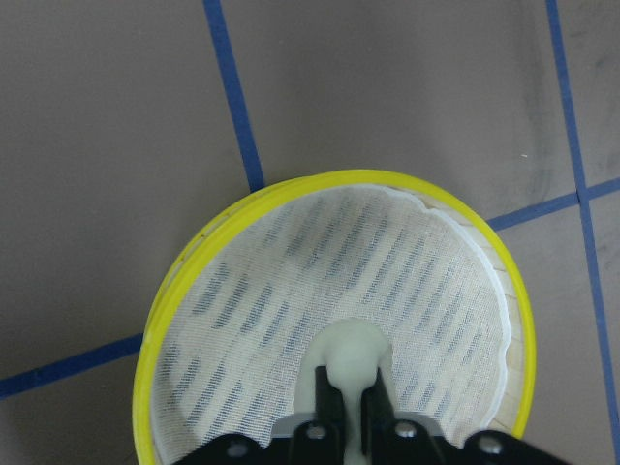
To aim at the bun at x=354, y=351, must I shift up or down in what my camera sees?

Up.

